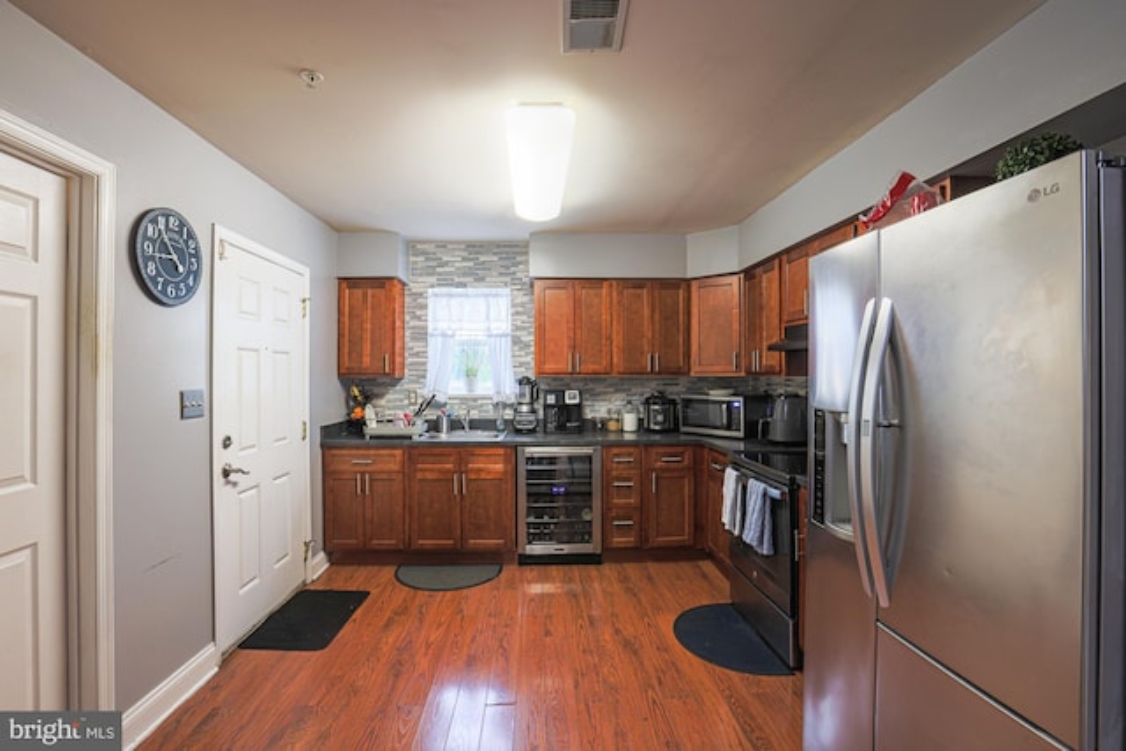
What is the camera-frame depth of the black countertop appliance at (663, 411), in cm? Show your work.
Edge pixels: (660, 390), (660, 433)
Actual size parallel to the image plane ≈ 34.8 cm
Size in pixels = 433 − 390 = 43 px
Focal length ≈ 480 px
Depth = focal length × actual size ÷ size in pixels = 480 × 34.8 ÷ 43 = 388.5 cm
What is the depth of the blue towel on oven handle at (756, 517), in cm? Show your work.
Edge pixels: (755, 479), (757, 552)
Actual size parallel to the image plane ≈ 37.5 cm
Size in pixels = √((757 − 755)² + (552 − 479)²) = 73 px
Depth = focal length × actual size ÷ size in pixels = 480 × 37.5 ÷ 73 = 246.6 cm
